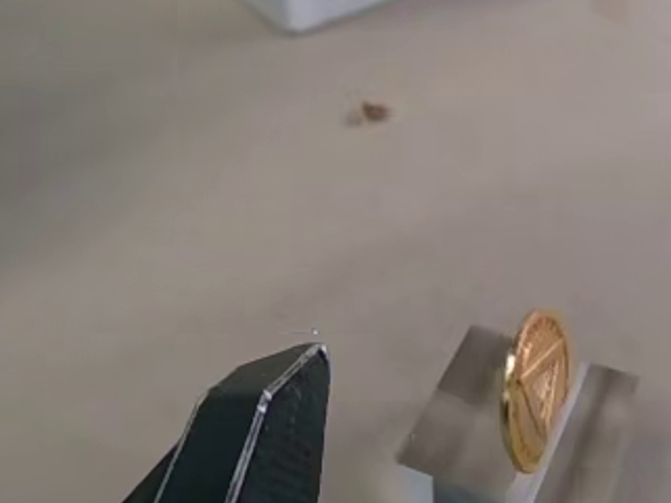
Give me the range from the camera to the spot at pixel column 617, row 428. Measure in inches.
Roughly 5.1 in.
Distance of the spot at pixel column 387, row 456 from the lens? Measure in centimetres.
Roughly 14.1 cm.
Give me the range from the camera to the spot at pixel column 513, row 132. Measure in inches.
Roughly 8.2 in.
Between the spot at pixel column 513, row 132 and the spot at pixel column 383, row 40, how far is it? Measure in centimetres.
Roughly 6.0 cm.
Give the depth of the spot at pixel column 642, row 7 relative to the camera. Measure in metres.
Roughly 0.250 m.
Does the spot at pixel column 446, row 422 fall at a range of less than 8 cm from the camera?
No.
